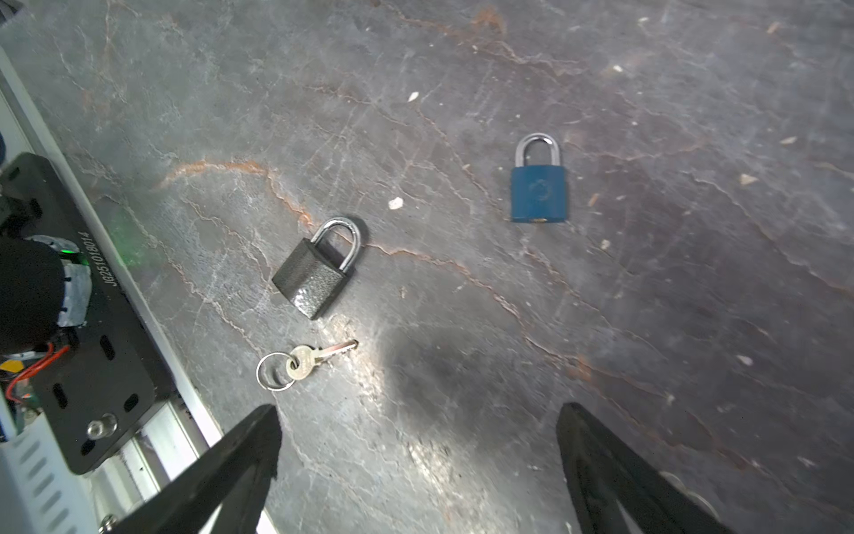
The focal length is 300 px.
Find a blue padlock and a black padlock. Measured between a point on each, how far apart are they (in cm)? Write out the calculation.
Blue padlock: at (538, 182), depth ≈ 14.3 cm
Black padlock: at (309, 281), depth ≈ 15.5 cm
Difference in the image plane ≈ 12.3 cm
Depth difference = 15.5 − 14.3 = 1.2 cm
Distance = √(difference in the image plane² + depth difference²) = √(12.3² + 1.2²) = 12.4 cm
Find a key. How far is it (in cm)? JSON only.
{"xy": [307, 357], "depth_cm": 16.1}
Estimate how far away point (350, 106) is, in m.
0.179
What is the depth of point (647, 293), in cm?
13.9
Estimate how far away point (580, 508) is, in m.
0.085
